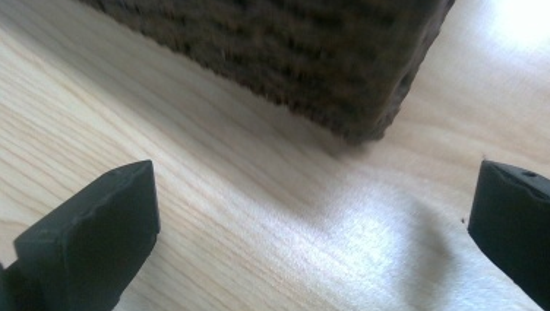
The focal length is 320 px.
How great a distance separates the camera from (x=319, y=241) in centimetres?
10.9

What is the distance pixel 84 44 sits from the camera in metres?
0.150

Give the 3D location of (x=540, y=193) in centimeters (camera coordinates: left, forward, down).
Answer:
(-5.7, 6.6, 0.8)

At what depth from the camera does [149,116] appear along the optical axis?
13.2 cm

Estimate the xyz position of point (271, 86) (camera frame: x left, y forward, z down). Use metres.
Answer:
(0.001, 0.119, -0.026)

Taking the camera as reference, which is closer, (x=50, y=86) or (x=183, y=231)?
(x=183, y=231)

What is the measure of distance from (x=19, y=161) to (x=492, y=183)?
0.528 ft

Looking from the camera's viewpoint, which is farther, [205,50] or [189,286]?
[205,50]

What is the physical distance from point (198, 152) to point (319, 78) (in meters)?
0.056

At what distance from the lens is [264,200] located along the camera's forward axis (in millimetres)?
115

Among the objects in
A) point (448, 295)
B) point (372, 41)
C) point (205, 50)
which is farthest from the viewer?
point (205, 50)

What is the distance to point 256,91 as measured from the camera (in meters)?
0.130

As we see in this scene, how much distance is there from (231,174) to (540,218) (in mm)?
91

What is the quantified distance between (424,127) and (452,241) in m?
0.044

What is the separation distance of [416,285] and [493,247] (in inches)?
1.25

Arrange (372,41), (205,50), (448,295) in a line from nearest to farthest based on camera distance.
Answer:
(372,41) < (448,295) < (205,50)

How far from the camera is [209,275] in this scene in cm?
10.6

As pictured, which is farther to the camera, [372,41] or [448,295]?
[448,295]

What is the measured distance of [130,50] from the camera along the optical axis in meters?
0.147

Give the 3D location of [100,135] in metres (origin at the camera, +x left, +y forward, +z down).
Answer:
(0.070, 0.129, -0.008)

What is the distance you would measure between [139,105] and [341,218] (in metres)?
0.093

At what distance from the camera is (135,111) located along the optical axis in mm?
133

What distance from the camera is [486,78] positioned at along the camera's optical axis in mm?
133
